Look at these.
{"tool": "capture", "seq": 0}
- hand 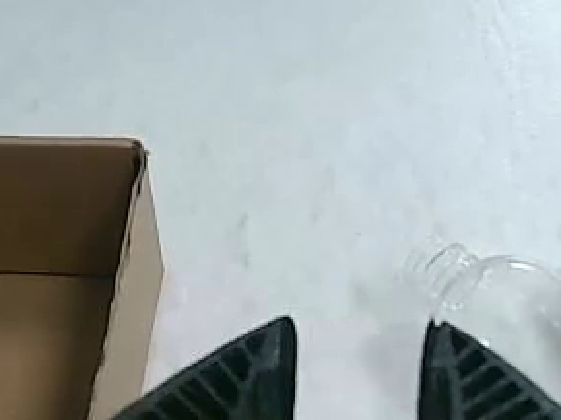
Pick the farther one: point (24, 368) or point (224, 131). point (224, 131)
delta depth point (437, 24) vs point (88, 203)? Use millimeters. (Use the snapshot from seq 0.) 118 millimeters
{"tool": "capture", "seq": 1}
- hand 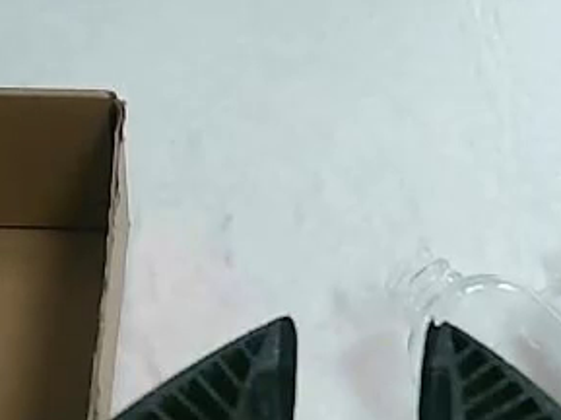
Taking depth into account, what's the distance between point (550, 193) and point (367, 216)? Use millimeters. 67 millimeters
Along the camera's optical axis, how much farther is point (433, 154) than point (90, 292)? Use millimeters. 49 millimeters
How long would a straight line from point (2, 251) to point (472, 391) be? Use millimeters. 187 millimeters
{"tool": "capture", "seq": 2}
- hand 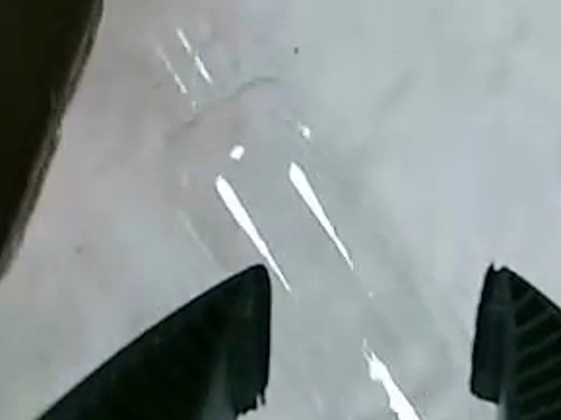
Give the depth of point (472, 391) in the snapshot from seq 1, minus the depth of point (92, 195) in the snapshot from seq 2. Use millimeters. -76 millimeters
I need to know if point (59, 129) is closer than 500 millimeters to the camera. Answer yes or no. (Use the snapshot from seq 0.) yes
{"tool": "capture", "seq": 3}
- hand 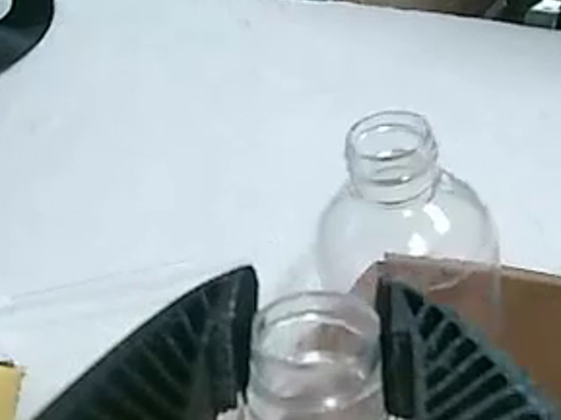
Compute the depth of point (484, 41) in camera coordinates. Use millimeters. 468 millimeters
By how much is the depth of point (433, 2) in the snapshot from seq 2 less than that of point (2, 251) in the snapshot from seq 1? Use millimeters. 65 millimeters
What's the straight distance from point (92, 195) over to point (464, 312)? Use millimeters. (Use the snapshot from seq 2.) 93 millimeters
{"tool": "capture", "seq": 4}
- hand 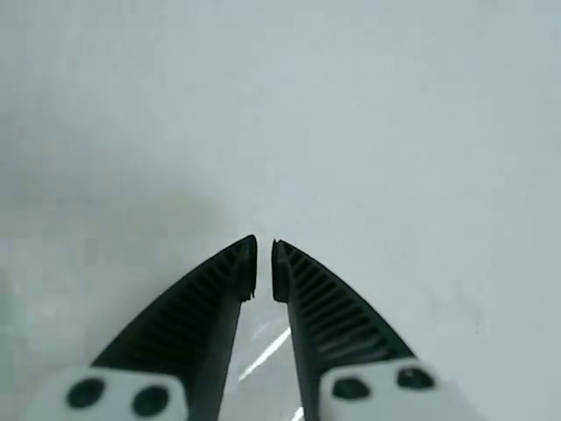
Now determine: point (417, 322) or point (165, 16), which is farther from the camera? point (417, 322)
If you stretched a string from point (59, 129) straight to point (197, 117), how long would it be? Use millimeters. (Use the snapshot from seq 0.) 50 millimeters
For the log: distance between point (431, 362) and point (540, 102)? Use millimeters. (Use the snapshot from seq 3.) 318 millimeters
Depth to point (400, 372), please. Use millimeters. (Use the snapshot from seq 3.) 128 millimeters
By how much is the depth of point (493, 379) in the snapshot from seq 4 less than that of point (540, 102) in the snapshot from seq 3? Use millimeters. 187 millimeters
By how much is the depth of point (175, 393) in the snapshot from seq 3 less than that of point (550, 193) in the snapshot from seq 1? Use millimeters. 194 millimeters
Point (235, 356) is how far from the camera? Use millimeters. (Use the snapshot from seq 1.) 127 millimeters
